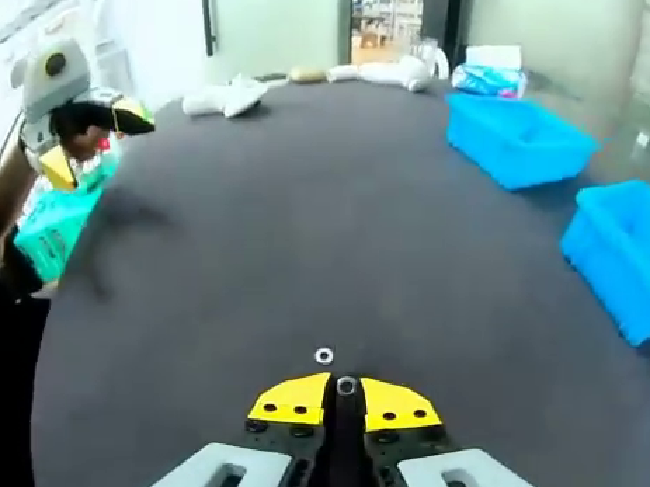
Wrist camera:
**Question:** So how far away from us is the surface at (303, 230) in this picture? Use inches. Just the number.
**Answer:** 8.1

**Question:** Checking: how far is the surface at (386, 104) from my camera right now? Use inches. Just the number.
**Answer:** 15.4

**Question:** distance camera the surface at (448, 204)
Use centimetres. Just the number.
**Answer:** 22.5

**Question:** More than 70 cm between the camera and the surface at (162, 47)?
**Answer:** yes

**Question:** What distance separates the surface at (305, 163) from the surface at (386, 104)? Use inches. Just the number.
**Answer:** 8.0

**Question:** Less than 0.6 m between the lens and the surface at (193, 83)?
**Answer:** no

